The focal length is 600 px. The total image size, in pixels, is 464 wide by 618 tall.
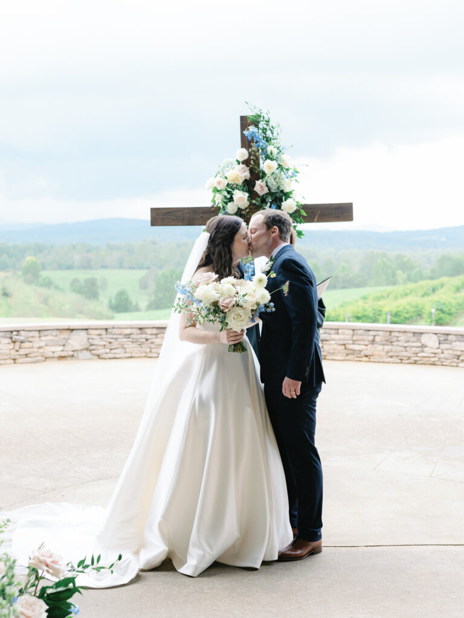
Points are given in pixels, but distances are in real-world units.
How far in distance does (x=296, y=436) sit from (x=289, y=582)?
0.68 metres

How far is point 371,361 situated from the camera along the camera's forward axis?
32.0 feet

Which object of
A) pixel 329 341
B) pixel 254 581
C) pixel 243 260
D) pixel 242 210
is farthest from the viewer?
pixel 329 341

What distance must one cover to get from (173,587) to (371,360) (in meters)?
7.54

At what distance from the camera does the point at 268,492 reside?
9.84ft

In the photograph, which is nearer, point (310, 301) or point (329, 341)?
point (310, 301)

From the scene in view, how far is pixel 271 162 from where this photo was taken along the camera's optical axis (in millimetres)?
4488

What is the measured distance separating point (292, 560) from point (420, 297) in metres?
26.5

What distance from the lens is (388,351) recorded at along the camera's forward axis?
31.8 feet

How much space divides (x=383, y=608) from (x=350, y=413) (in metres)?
4.04

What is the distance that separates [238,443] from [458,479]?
2.22 meters

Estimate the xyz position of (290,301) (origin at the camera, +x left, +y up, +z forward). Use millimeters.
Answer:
(-289, 37, 2994)

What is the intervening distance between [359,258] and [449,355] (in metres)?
21.8

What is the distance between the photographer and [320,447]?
5.20 meters

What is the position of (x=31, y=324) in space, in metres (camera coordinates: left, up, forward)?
(3.13, -0.24, 9.40)

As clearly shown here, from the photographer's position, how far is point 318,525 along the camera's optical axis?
3.10 m

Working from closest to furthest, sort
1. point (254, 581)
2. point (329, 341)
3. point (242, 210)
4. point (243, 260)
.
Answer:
point (254, 581), point (243, 260), point (242, 210), point (329, 341)

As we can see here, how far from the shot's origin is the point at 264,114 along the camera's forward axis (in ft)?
15.4

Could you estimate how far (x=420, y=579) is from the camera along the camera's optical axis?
2.72 meters

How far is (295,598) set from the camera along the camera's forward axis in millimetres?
2541

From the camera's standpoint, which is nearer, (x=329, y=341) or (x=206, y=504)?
(x=206, y=504)

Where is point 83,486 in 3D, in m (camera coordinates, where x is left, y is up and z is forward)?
(1.02, -1.22, 4.14)
